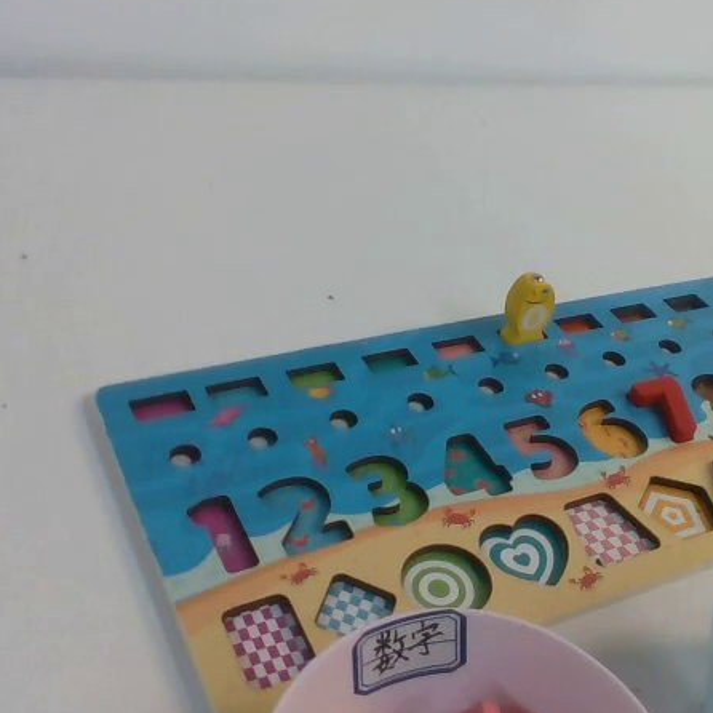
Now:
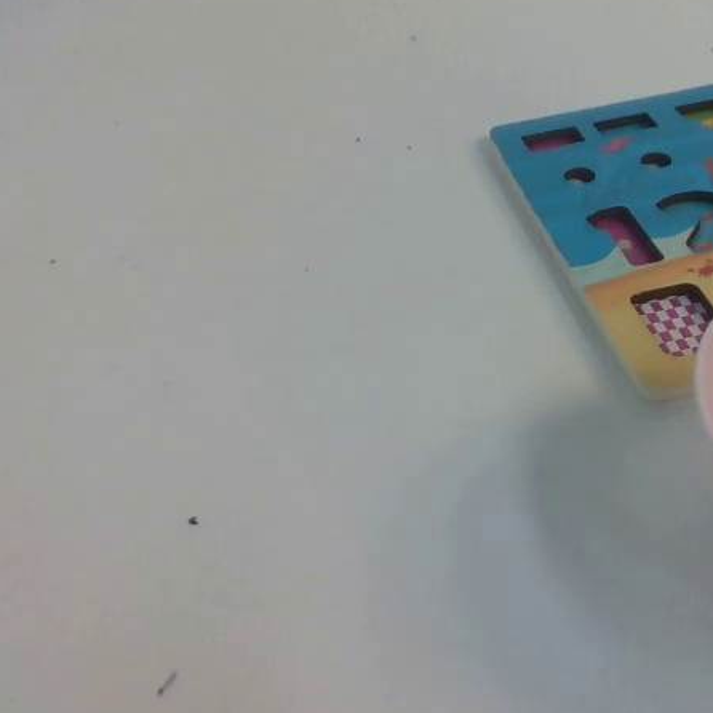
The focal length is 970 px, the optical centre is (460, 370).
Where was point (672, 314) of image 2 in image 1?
[262, 628]
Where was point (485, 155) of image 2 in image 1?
[89, 420]
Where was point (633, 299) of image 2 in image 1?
[225, 615]
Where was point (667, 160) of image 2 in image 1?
[273, 437]
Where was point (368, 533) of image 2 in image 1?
out of view
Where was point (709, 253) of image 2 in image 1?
[303, 554]
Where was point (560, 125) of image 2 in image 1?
[171, 388]
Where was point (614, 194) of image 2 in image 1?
[217, 479]
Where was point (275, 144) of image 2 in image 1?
out of view
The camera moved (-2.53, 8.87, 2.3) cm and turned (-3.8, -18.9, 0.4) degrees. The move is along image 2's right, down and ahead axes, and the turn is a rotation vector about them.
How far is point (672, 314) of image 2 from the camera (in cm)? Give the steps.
Same point in image 1: (262, 628)
Lens distortion: small
With the camera's turn undone = (262, 628) rotated by (3.8, 18.9, -0.4) degrees = (588, 557)
Shift in y = 557 - 314 = 243 px
Pixels from centre = 557 - 370 = 187 px
Depth = (focal length * move down - pixels from centre * move ahead) / shift = (970 * 8.87 - 187 * 2.3) / 243 = (8603.9 - 430.1) / 243 = 8173.8 / 243 = 33.6 cm
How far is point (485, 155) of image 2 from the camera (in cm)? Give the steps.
Same point in image 1: (89, 420)
Lens distortion: small
With the camera's turn undone = (89, 420) rotated by (3.8, 18.9, -0.4) degrees = (426, 355)
Shift in y = 355 - 155 = 200 px
Pixels from centre = 355 - 370 = -15 px
Depth = (focal length * move down - pixels from centre * move ahead) / shift = (970 * 8.87 - (-15) * 2.3) / 200 = (8603.9 - (-34.5)) / 200 = 8638.4 / 200 = 43.2 cm
